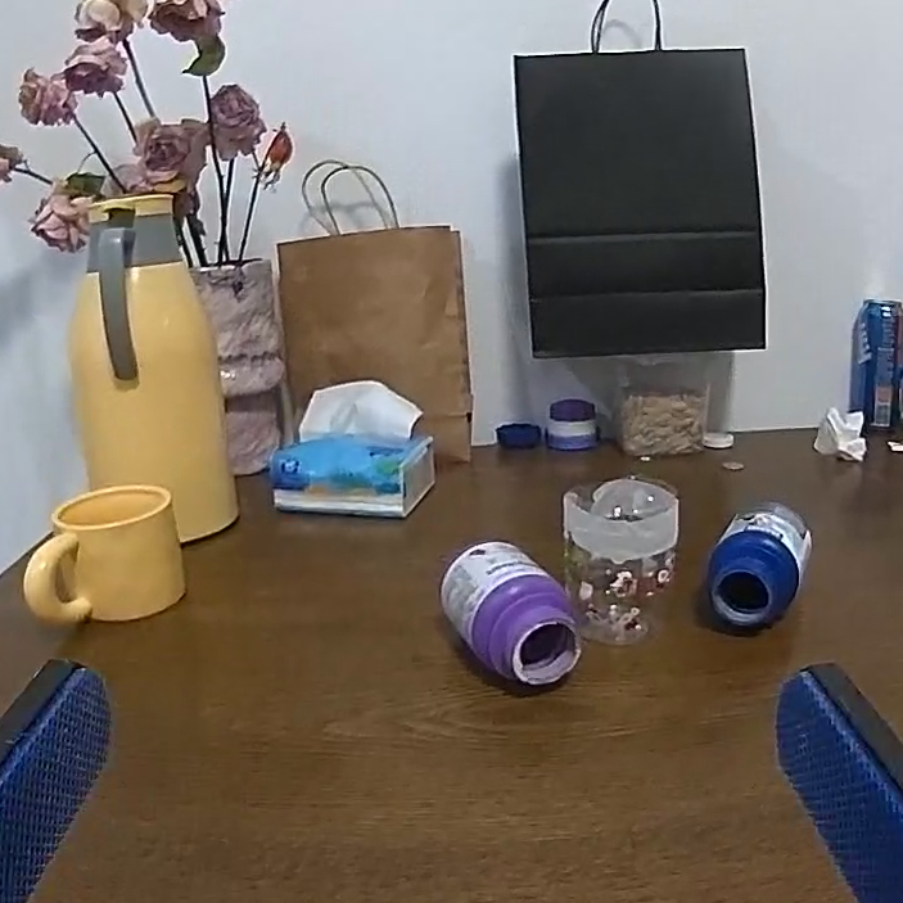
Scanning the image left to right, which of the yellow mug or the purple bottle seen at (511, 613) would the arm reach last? The purple bottle
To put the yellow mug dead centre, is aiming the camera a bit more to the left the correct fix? Yes
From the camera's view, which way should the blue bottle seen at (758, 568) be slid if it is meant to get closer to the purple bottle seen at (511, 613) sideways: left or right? Left
